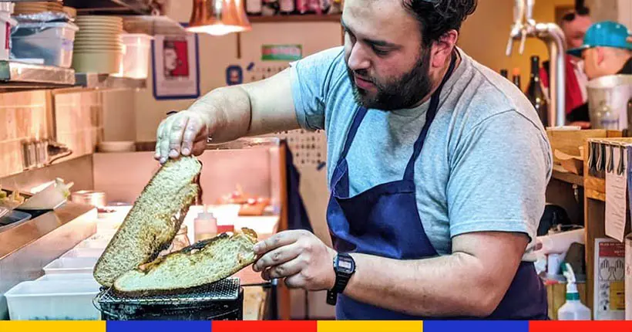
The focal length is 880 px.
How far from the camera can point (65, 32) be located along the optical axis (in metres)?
2.72

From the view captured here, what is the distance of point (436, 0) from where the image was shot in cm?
158

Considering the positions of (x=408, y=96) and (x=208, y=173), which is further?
(x=208, y=173)

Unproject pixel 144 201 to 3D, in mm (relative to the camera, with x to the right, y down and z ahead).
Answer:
(-318, 66, 1640)

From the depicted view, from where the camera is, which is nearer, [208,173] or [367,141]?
[367,141]

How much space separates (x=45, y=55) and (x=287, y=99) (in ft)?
3.38

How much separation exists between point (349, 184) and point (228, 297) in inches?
16.2

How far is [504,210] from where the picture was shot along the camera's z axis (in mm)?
1565

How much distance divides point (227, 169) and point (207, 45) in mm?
3405

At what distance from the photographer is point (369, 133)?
1.82 metres

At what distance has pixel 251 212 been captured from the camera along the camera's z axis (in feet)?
14.5

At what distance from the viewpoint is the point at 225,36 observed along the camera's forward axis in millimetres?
5895

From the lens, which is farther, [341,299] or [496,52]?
[496,52]

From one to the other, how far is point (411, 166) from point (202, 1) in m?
2.14

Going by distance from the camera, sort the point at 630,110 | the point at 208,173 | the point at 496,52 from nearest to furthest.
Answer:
the point at 208,173
the point at 630,110
the point at 496,52

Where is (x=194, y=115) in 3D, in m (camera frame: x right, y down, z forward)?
(-0.23, -0.10, 1.70)

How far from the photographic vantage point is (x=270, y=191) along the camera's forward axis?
15.9ft

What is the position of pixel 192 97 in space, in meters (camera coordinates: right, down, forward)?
(-0.81, -0.45, 5.79)

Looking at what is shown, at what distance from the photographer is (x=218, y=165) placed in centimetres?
235

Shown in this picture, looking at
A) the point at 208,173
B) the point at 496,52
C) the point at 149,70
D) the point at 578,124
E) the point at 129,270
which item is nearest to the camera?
the point at 129,270

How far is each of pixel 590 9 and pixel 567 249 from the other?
3.12m

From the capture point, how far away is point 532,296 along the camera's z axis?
183 centimetres

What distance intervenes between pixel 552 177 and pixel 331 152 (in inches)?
57.7
